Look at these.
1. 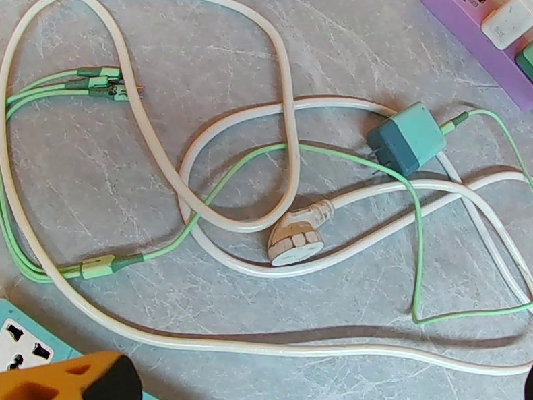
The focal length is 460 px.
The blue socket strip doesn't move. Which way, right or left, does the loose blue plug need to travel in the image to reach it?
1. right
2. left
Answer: 2. left
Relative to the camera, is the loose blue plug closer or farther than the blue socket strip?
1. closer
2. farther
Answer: 2. farther
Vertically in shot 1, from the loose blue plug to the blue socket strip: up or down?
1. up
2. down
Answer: 2. down
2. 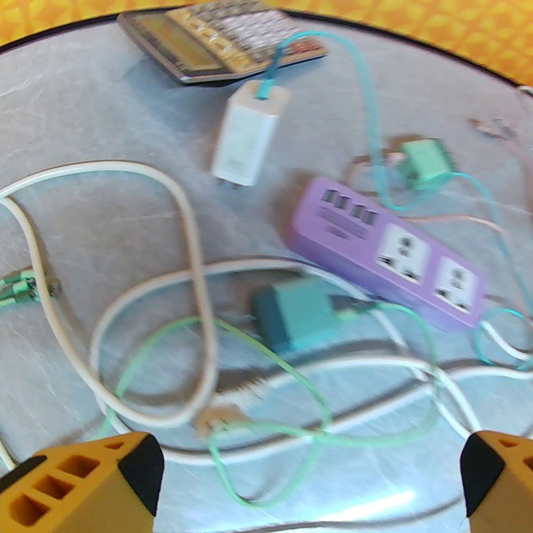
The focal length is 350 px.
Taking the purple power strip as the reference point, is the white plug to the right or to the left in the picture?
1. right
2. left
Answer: 2. left
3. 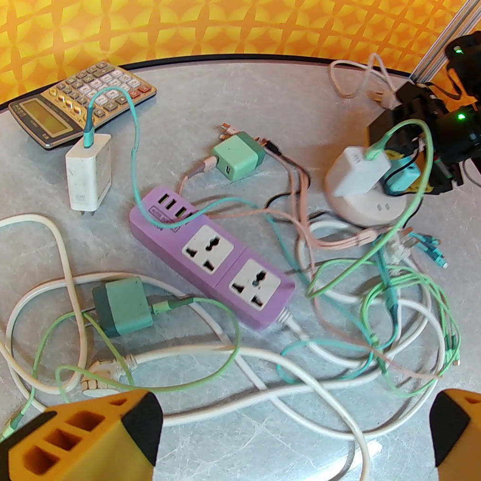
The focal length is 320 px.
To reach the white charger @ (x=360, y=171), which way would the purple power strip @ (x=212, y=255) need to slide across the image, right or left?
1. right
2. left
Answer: 1. right
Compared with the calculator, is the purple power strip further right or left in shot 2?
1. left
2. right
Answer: 2. right
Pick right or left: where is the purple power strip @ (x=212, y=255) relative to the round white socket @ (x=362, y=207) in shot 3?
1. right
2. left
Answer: 2. left
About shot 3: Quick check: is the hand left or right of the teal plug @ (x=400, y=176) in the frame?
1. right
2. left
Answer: 2. left
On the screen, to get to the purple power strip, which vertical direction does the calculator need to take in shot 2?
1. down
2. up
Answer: 1. down
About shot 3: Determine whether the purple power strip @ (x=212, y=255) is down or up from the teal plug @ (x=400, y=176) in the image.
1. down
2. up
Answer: 1. down
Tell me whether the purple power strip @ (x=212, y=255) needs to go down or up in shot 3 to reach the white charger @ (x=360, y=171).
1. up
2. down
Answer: 1. up
